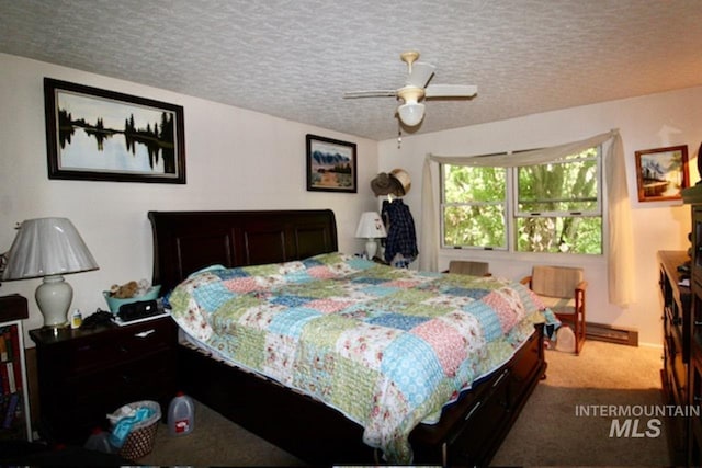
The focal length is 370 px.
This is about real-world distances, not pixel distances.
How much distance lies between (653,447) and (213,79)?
3774 millimetres

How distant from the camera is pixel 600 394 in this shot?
2738 mm

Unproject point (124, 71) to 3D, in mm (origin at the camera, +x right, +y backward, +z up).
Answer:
(-1640, -2668, 1176)

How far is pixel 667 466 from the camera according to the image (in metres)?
1.95

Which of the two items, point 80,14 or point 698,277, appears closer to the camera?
point 698,277

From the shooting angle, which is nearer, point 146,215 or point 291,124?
point 146,215

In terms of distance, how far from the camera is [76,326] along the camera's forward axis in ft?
7.71

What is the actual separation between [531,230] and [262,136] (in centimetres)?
323

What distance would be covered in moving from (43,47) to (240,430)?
2.71 meters

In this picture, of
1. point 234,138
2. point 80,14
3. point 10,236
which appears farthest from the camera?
point 234,138

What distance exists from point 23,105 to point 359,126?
3.07m

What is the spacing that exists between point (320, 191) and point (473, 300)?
2.59m

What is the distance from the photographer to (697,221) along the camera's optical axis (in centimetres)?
156

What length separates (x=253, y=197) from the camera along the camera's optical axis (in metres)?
3.78

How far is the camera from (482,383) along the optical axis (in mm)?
2041

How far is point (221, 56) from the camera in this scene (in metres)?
2.45

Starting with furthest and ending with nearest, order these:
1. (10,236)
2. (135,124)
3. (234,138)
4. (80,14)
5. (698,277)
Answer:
(234,138) > (135,124) > (10,236) > (80,14) > (698,277)

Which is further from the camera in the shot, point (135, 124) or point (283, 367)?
point (135, 124)

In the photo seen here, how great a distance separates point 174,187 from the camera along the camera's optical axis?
3.17m

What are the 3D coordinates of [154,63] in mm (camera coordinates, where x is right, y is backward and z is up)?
(-1353, -2531, 1176)

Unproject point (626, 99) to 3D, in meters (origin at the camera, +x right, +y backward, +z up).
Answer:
(2.69, -3.59, 1.31)

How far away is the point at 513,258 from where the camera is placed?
4414mm

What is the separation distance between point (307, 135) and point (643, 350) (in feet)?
13.4
